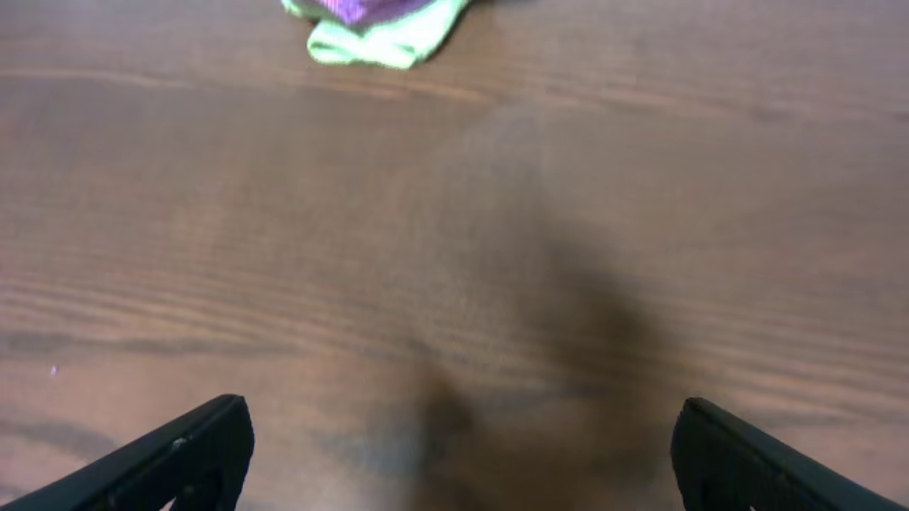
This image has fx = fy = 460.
Tool tip up/down in camera frame to the cloth seen at x=395, y=43 = up
viewer distance to the cloth seen at x=395, y=43 = 0.320 metres
the cloth seen at x=395, y=43 left-right relation to gripper = left
